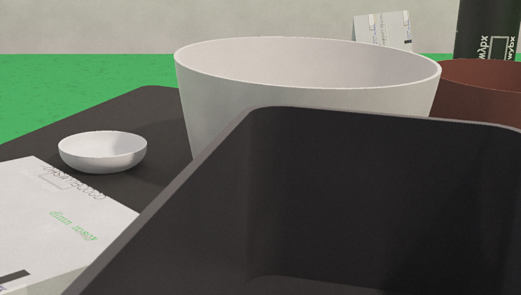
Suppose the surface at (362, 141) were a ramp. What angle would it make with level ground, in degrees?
Around 90°
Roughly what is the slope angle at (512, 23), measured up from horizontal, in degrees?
Around 90°
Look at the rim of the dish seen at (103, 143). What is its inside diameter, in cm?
Around 5.6 centimeters
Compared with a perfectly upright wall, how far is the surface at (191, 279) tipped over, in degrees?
Around 0°
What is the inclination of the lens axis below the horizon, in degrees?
Around 18°
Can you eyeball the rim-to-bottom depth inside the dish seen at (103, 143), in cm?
Around 1.1 centimeters
